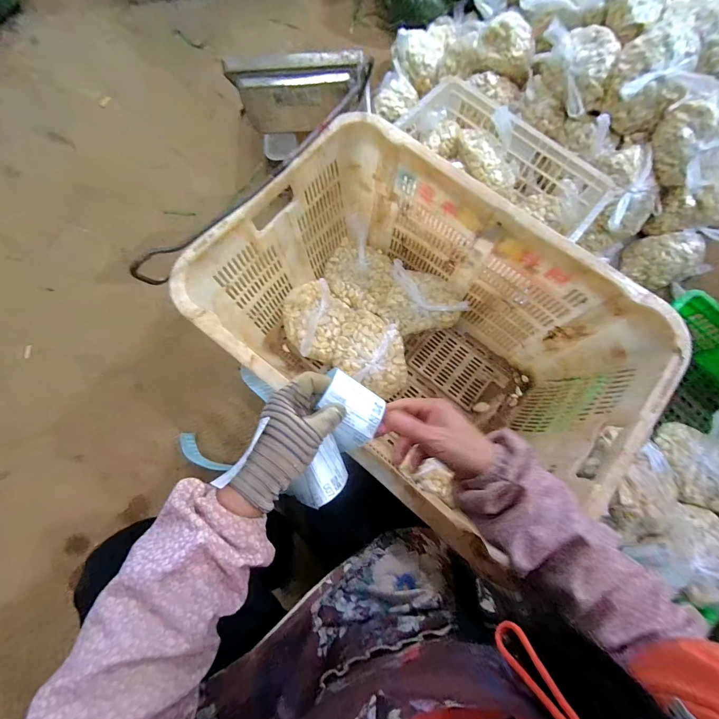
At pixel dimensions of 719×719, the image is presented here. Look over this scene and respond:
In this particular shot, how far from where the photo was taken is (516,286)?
642 millimetres

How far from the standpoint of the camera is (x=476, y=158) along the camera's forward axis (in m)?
0.757

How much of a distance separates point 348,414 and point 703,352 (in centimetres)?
96.3

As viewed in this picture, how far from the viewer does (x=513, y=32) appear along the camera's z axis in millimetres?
757

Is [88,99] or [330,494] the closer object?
[330,494]

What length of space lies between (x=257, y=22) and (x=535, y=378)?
1412 mm

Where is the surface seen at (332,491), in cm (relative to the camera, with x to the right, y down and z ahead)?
(-2.7, 13.2, 32.1)

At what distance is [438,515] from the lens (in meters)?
0.406

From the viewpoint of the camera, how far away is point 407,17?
0.994 meters

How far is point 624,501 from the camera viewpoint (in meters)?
0.574

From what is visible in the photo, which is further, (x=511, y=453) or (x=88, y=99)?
(x=88, y=99)

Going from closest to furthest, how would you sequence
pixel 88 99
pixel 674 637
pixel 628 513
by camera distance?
pixel 674 637 → pixel 628 513 → pixel 88 99

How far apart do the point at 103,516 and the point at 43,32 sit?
1536mm

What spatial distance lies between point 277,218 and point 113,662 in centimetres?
58.9

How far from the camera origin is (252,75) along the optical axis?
550 mm

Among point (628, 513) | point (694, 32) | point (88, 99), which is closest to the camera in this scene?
point (628, 513)

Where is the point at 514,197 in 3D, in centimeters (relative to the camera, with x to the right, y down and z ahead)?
(40.5, -42.1, 83.7)

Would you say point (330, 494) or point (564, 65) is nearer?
point (330, 494)

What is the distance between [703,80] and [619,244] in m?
0.345

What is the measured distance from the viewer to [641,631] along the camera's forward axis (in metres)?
0.274

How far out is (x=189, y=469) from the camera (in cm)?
77.3

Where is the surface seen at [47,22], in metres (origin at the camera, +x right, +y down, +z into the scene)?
(-1.035, -1.117, 1.067)

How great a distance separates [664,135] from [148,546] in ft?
3.841
